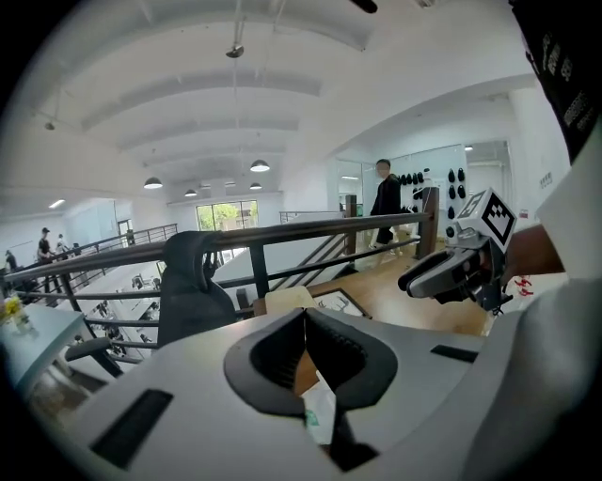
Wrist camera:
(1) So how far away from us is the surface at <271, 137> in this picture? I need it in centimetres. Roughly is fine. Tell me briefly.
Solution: The surface at <271, 137> appears at a camera distance of 391 cm.
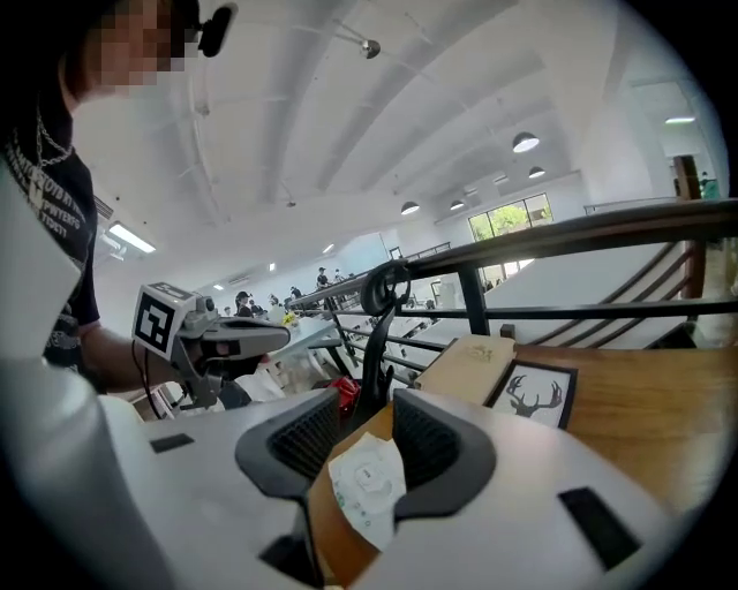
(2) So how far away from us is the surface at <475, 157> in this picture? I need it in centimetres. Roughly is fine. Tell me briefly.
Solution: The surface at <475, 157> appears at a camera distance of 367 cm.
